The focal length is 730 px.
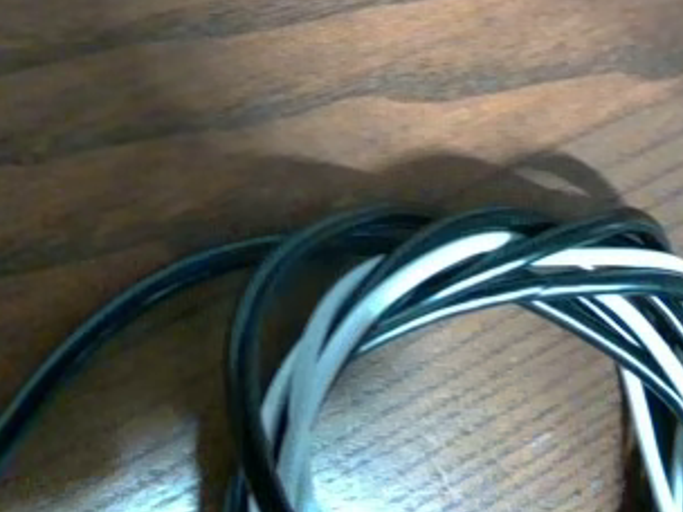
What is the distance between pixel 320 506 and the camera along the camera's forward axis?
0.400ft

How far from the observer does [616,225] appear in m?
0.132

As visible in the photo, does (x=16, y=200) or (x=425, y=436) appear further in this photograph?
(x=425, y=436)

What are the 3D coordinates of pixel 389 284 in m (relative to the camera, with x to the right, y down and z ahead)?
(0.008, 0.005, 0.115)

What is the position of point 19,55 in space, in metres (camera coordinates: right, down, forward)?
(-0.044, -0.027, 0.103)

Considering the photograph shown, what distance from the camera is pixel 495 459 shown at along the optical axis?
0.135 meters

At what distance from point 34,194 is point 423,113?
0.208ft

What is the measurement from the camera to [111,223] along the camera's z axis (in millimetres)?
108

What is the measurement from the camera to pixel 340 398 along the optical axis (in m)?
0.123

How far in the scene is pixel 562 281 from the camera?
12.6 cm

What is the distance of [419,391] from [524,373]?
2.3 cm

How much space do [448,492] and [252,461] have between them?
0.141 ft

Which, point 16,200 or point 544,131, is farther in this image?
point 544,131

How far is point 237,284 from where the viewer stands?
0.379ft

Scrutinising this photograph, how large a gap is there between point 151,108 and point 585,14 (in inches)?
3.24

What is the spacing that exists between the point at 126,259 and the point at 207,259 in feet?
0.039

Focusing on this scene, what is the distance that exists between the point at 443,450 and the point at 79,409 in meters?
0.063

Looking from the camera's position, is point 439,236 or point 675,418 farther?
point 675,418

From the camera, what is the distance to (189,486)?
11.4cm

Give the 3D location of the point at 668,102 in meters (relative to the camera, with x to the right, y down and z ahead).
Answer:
(0.066, -0.031, 0.147)

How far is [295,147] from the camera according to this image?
0.118 metres
